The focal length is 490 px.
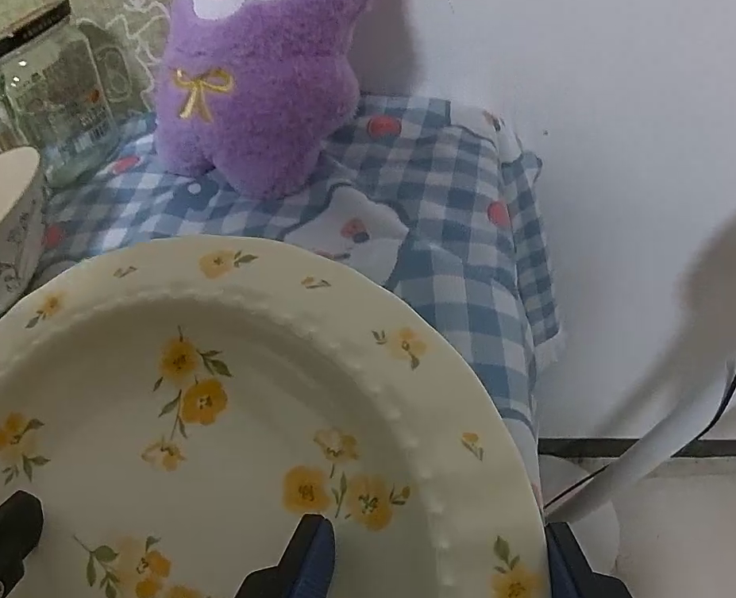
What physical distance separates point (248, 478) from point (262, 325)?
4.3cm

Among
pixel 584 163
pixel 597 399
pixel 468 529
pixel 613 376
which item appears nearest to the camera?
pixel 468 529

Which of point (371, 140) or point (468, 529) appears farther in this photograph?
point (371, 140)

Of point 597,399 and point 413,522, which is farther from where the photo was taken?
point 597,399

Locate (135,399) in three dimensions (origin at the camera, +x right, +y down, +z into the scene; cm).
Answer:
(-7.4, 2.8, 14.0)

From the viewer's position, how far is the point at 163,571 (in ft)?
0.377

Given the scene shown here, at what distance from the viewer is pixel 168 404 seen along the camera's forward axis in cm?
13.9

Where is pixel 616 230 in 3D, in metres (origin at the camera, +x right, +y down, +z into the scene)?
(0.237, -0.076, 0.432)

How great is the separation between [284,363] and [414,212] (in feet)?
0.494

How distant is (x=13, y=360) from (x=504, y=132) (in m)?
0.335

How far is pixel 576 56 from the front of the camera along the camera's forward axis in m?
0.310

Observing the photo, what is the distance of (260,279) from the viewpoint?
0.140m

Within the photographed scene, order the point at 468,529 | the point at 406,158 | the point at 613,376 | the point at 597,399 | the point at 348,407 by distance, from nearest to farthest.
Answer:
the point at 468,529
the point at 348,407
the point at 406,158
the point at 613,376
the point at 597,399

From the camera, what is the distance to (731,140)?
1.075ft

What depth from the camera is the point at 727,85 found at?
11.41 inches

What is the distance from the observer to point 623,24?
11.03 inches

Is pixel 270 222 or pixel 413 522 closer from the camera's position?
pixel 413 522

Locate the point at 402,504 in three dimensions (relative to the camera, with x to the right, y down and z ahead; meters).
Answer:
(0.007, 0.048, 0.107)

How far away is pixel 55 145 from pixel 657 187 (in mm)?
490

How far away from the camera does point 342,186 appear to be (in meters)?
0.275

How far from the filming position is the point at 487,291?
21.6 centimetres

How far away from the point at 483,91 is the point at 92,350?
1.050 ft

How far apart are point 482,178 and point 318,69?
0.115 metres
